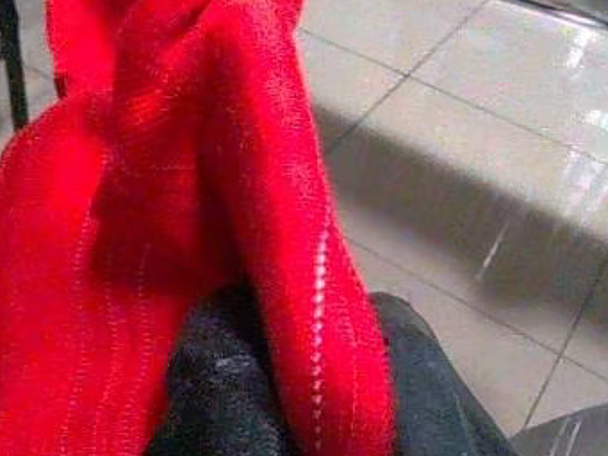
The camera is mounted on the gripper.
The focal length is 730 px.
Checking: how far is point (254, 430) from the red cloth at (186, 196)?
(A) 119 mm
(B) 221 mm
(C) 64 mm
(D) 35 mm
(D)
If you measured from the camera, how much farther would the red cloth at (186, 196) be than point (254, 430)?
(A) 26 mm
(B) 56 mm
(A)
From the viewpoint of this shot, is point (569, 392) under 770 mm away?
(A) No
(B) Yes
(A)
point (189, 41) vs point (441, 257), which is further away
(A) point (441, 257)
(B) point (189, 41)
(A)
